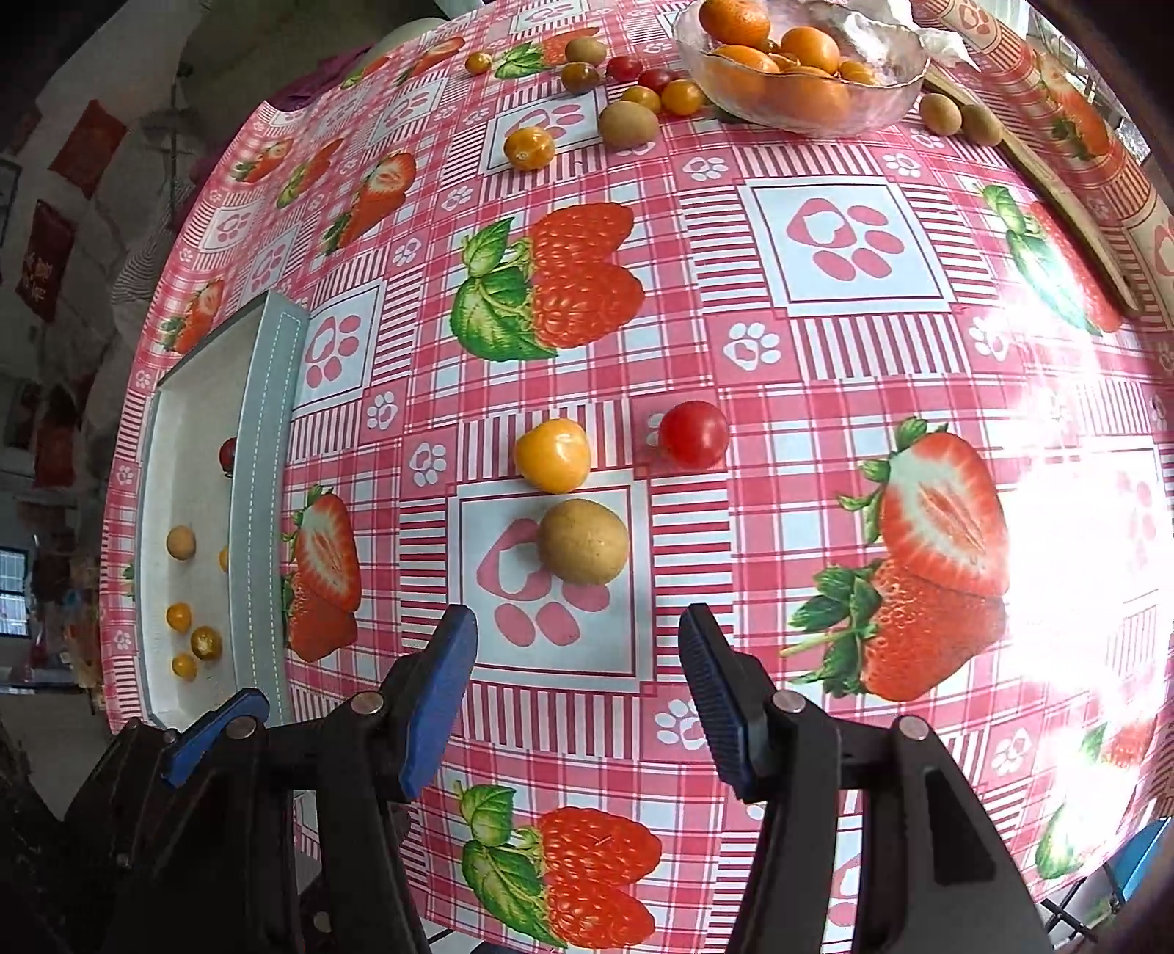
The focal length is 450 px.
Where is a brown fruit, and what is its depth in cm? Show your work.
Pixel: (585, 541)
Endpoints: (536, 542), (629, 542)
Size in the image = 629 - 536 = 93 px
Real size ≈ 2.9 cm
Distance from the camera = focal length * real size / size in the image = 450 * 2.9 / 93 = 14.0 cm
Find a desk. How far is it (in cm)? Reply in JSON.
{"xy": [844, 382], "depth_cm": 12.5}
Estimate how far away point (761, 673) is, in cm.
8.2
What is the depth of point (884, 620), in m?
0.11
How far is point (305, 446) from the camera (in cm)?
20.6
